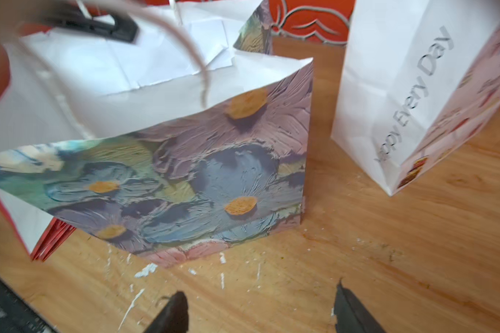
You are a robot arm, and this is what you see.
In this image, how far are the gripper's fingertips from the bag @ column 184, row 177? 0.127 metres
